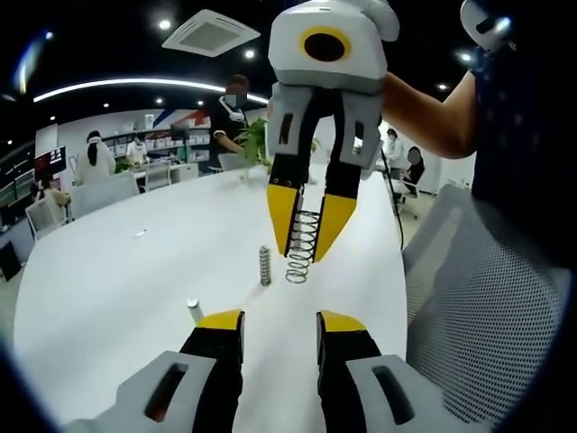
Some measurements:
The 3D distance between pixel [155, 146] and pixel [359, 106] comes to five thousand one hundred sixty-two millimetres.
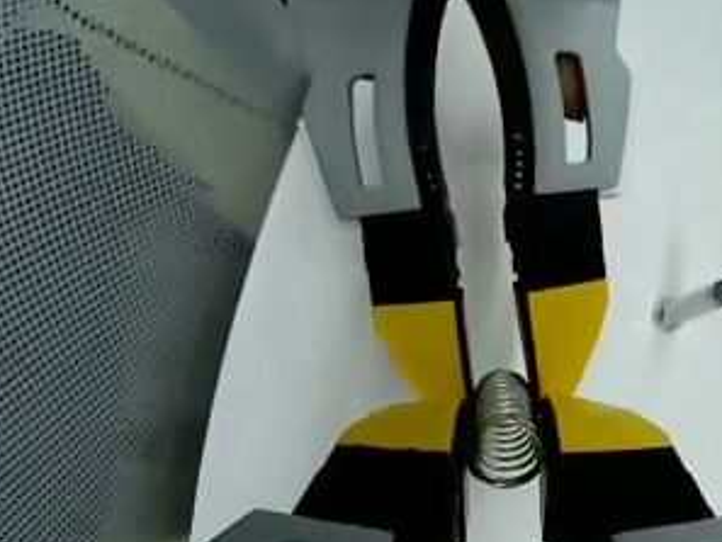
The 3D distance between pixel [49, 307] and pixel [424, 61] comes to one hundred ninety-one millimetres.
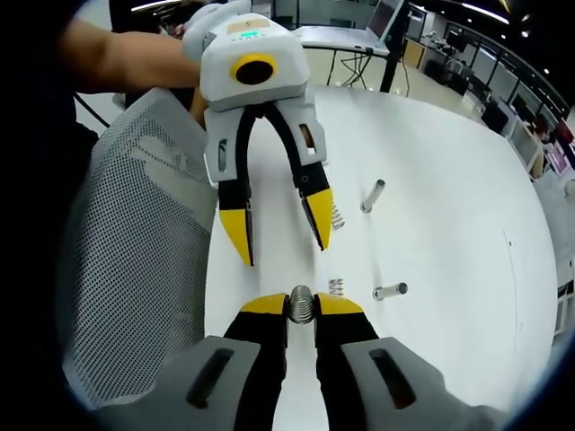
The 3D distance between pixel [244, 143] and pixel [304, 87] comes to sixty-three millimetres.
